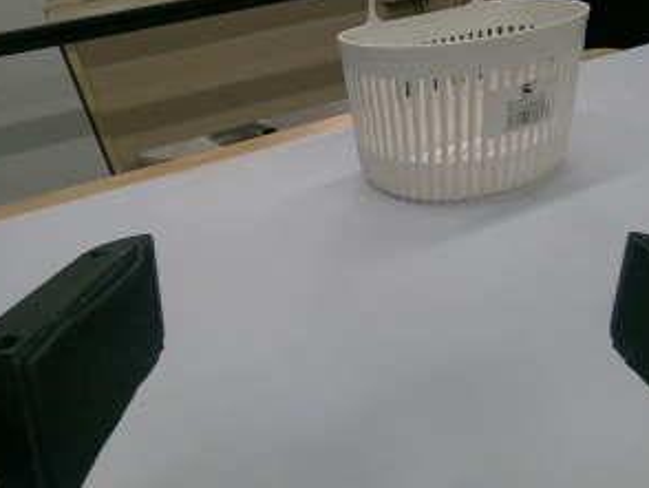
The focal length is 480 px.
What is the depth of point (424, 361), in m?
0.200
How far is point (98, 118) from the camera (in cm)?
131.0
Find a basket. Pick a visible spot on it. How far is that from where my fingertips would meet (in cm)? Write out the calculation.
Where the fingertips would meet: at (375, 254), depth ~ 11.4 cm
Basket: at (462, 73), depth ~ 25.9 cm
Forward = object depth - fingertip depth = 25.9 - 11.4 = 14.5 cm
Right of the fingertips ~ 6.0 cm
Down from the fingertips ~ -8.8 cm
Total distance = sqrt(forward**2 + right**2 + down**2) = sqrt(14.5**2 + 6.0**2 + (-8.8)**2) = 18.0 cm
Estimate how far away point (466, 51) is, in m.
0.253
